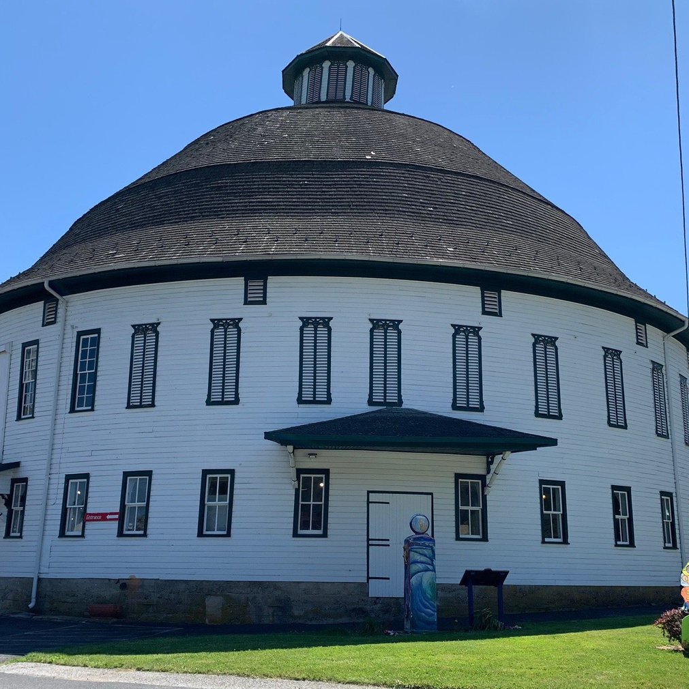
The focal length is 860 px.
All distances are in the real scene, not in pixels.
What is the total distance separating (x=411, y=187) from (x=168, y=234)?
21.3 ft

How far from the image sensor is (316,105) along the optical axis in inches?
1193

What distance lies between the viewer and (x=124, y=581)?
19.4m

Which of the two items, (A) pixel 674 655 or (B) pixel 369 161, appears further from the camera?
(B) pixel 369 161

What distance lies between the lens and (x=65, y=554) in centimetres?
2030

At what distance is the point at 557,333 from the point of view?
2157 cm

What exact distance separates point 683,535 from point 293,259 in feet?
42.9

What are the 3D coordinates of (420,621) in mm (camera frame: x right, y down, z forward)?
(1367, 4966, 15550)

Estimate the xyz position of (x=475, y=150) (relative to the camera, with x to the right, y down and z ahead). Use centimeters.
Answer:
(424, -630, 2797)

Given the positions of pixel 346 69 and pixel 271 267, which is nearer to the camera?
pixel 271 267

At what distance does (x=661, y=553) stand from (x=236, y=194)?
1456 cm

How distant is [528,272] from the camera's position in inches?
809

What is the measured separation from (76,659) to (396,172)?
15299 millimetres

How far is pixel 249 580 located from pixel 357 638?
4.89 m

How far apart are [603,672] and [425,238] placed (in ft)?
40.8

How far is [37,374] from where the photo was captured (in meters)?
22.1

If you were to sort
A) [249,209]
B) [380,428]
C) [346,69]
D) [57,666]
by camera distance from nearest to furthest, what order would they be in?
[57,666], [380,428], [249,209], [346,69]

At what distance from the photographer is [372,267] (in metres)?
20.3

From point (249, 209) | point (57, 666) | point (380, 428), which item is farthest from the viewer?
point (249, 209)

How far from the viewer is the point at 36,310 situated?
74.9ft

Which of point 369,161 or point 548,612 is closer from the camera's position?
point 548,612

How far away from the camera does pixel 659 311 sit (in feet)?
76.8

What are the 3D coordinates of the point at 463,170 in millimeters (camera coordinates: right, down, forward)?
(3413, -4999, 24716)
